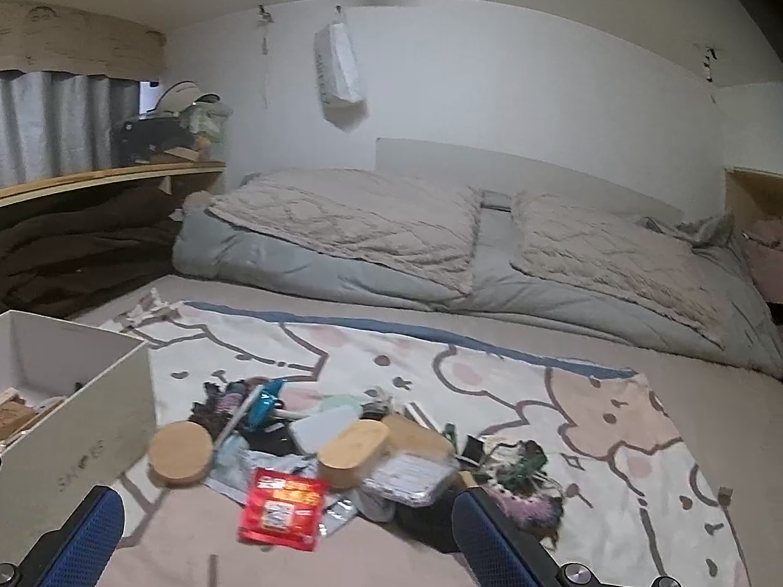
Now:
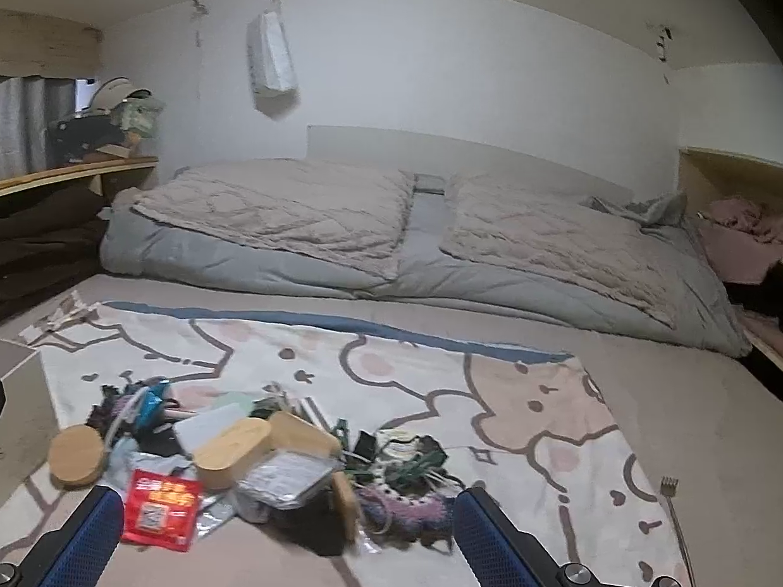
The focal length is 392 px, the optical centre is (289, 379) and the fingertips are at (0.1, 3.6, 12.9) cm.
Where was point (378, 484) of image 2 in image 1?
[492, 484]
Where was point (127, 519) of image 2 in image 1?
[250, 518]
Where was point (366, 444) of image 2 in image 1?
[474, 448]
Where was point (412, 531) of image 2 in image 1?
[524, 528]
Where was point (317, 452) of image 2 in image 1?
[435, 454]
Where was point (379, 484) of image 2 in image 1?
[493, 485]
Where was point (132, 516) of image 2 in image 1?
[255, 515]
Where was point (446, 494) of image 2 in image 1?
[551, 495]
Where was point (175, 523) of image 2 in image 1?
[301, 522]
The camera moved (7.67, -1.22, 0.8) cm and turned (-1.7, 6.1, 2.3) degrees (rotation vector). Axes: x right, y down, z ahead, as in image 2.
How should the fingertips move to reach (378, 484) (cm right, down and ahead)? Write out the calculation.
Match in image 1: (492, 484)
Lens distortion: too large to triangulate
Estimated depth ≈ 32.6 cm
Right of the camera ≈ 7.7 cm
Down from the camera ≈ 9.1 cm
Offset = (right, down, depth) − fingertips = (7.7, 9.1, 32.6) − (0.1, 3.6, 12.9) = (7.6, 5.5, 19.7) cm
Between the fingers? no
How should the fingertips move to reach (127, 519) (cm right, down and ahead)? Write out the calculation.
Match in image 1: (250, 518)
Lens distortion: too large to triangulate
Estimated depth ≈ 29.9 cm
Right of the camera ≈ -13.9 cm
Down from the camera ≈ 11.9 cm
Offset = (right, down, depth) − fingertips = (-13.9, 11.9, 29.9) − (0.1, 3.6, 12.9) = (-14.0, 8.3, 17.0) cm
Between the fingers? no
